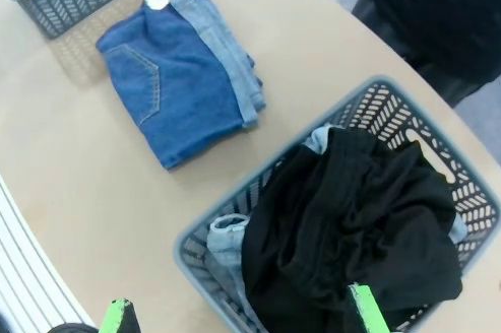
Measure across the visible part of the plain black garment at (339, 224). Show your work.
Physical size ~ 19.6 cm
Edge pixels: (299, 146), (388, 321)
Size in pixels = sqrt((388 - 299)**2 + (321 - 146)**2) = 196 px
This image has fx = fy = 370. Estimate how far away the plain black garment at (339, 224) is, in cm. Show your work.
Distance from the camera = focal length * physical size / size in pixels = 370 * 19.6 / 196 = 37.0 cm
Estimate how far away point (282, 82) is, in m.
0.511
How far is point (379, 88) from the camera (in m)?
0.395
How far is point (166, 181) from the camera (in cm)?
47.6
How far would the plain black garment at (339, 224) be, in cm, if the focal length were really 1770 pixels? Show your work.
Distance from the camera = focal length * physical size / size in pixels = 1770 * 19.6 / 196 = 177.0 cm
